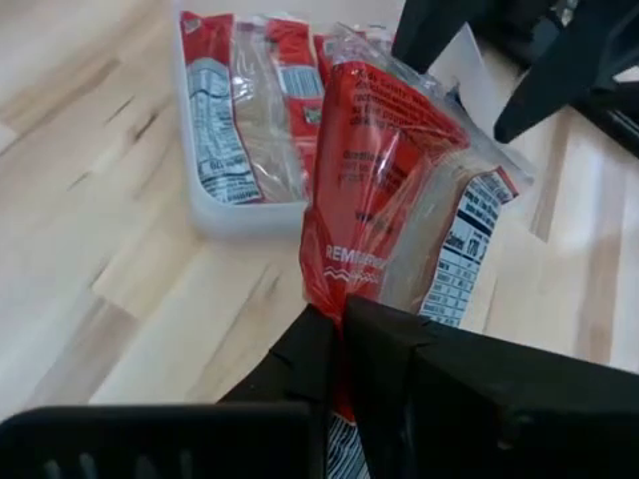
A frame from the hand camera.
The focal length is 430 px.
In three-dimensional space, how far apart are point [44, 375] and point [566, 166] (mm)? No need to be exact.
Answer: 536 mm
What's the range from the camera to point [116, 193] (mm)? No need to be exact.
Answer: 278 mm
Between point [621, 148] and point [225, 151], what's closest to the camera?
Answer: point [225, 151]
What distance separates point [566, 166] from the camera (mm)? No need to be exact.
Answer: 503 mm
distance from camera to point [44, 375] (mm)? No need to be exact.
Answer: 226 mm
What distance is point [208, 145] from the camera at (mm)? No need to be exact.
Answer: 280 mm
